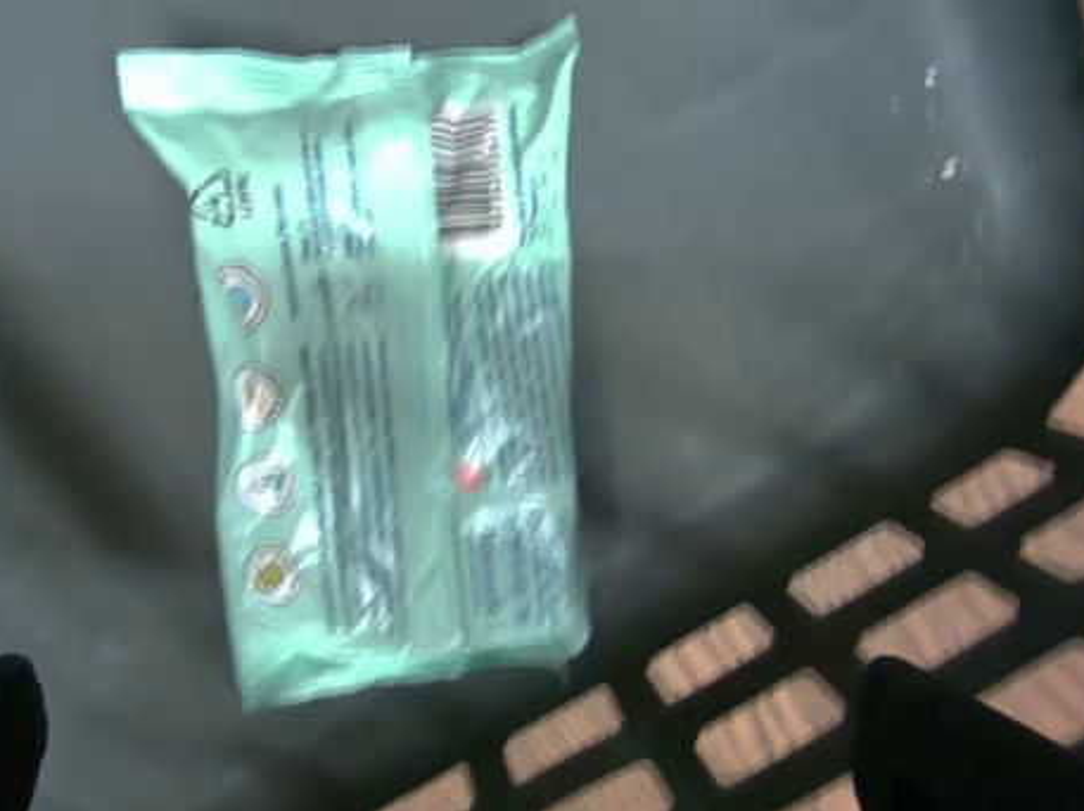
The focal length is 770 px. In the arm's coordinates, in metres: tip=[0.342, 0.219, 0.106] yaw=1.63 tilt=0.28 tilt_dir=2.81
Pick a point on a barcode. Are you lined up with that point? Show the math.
Barcode: pixel (466, 133)
Going straight down, the gripper lands at: (396, 535)
Error right in the picture: about 0.013 m
Error up in the picture: about 0.077 m
Picture right, in the arm's axes = (cos(yaw), sin(yaw)) = (cos(1.63), sin(1.63)) = (-0.059, 0.998)
Picture up, in the arm's axes = (-sin(yaw), cos(yaw)) = (-0.998, -0.059)
Move = error right * picture right + error up * picture up = 0.013 * (-0.059, 0.998) + 0.077 * (-0.998, -0.059) = (-0.078, 0.008) m
Target = tip + move = (0.342, 0.219) + (-0.078, 0.008) = (0.264, 0.227) m
Distance to move = sqrt((-0.078)^2 + 0.008^2) = 0.078 m
Lined up (within 0.02 m)? 0.078 >= 0.02, so no
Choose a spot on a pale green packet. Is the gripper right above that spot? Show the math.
Pale green packet: pixel (366, 162)
Going straight down, the gripper lands at: (396, 535)
Error right in the picture: about -0.006 m
Error up in the picture: about 0.071 m
Picture right, in the arm's axes = (cos(yaw), sin(yaw)) = (cos(1.63), sin(1.63)) = (-0.059, 0.998)
Picture up, in the arm's axes = (-sin(yaw), cos(yaw)) = (-0.998, -0.059)
Move = error right * picture right + error up * picture up = -0.006 * (-0.059, 0.998) + 0.071 * (-0.998, -0.059) = (-0.071, -0.010) m
Target = tip + move = (0.342, 0.219) + (-0.071, -0.010) = (0.271, 0.209) m
Distance to move = sqrt((-0.071)^2 + (-0.010)^2) = 0.072 m
Lined up (within 0.02 m)? 0.072 >= 0.02, so no
